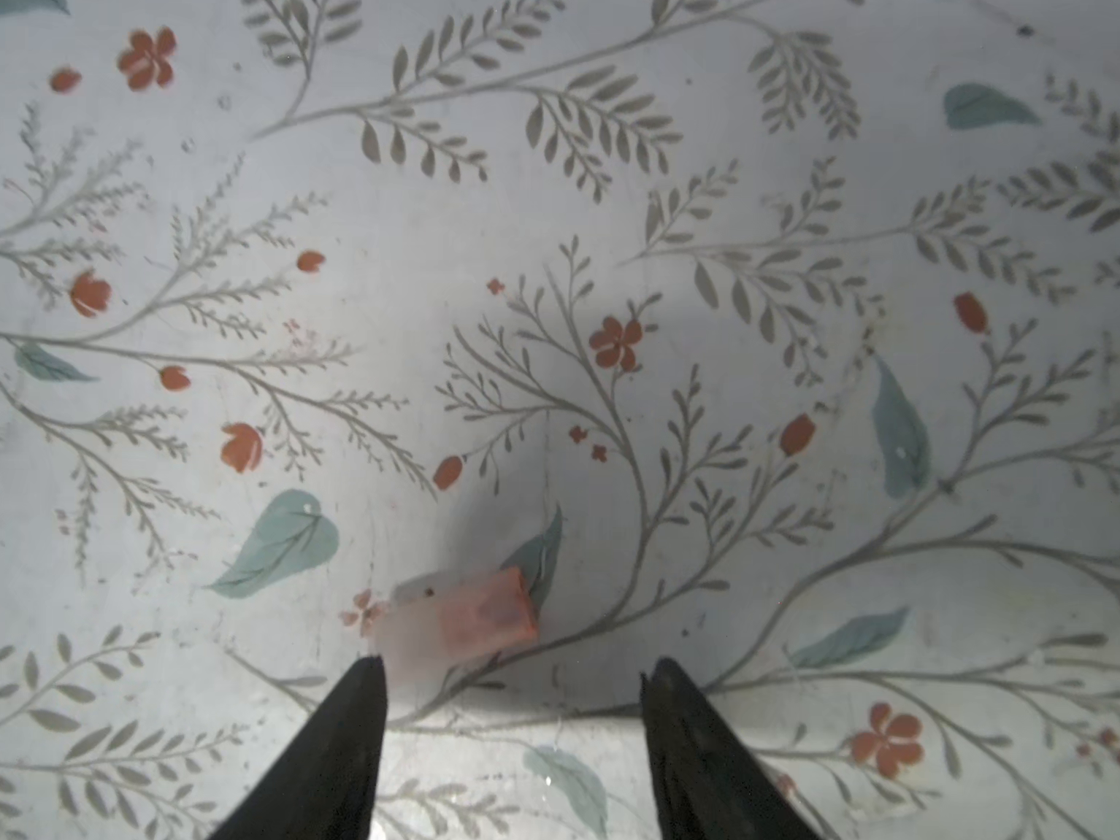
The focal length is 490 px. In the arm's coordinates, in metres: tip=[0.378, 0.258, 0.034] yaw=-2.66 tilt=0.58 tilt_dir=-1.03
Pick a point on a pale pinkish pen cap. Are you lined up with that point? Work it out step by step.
Pale pinkish pen cap: at (477, 619)
Where the gripper would land: (528, 650)
Offset right in the picture ≈ -0.012 m
Offset up in the picture ≈ 0.006 m
Picture right, in the arm's axes = (cos(yaw), sin(yaw)) = (cos(-2.66), sin(-2.66)) = (-0.886, -0.463)
Picture up, in the arm's axes = (-sin(yaw), cos(yaw)) = (0.463, -0.886)
Move = offset right * picture right + offset up * picture up = -0.012 * (-0.886, -0.463) + 0.006 * (0.463, -0.886) = (0.013, 0.000) m
Goal = tip + move = (0.378, 0.258) + (0.013, 0.000) = (0.391, 0.258) m
Distance to move = sqrt(0.013^2 + 0.000^2) = 0.013 m
Lined up (within 0.02 m)? 0.013 < 0.02, so yes
